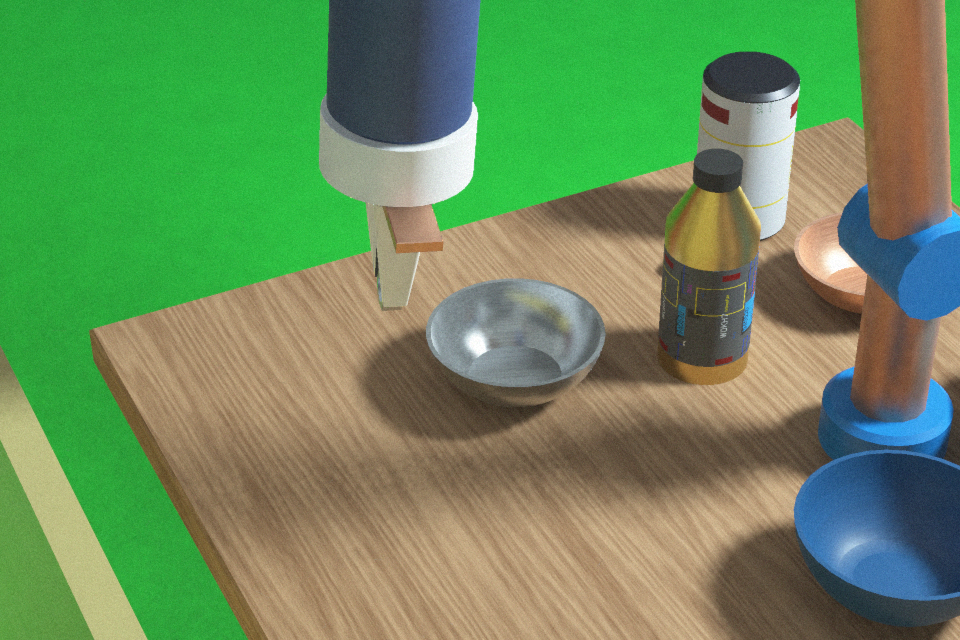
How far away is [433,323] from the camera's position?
1281 millimetres

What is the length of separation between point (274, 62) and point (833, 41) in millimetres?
958

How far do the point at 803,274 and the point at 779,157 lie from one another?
0.089m

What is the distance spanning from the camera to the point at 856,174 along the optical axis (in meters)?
1.489

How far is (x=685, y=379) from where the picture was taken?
1291 mm

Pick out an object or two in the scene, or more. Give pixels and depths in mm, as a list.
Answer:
- bottle (709, 275): 1238 mm

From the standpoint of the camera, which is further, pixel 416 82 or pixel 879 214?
pixel 879 214

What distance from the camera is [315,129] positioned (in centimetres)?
322.4

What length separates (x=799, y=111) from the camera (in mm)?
3266

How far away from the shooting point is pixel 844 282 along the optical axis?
137.3 centimetres

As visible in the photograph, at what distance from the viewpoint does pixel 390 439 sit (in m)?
1.247

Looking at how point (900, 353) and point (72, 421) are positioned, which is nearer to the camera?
point (900, 353)

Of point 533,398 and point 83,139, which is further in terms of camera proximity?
point 83,139

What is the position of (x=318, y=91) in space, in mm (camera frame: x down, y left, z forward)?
(-378, 267, 3319)

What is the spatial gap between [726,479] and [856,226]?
0.177 meters

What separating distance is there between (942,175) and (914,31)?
102 mm

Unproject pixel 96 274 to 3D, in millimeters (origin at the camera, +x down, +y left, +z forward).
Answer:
(-66, 555, 2906)

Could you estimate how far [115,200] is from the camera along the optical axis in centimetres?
306.0
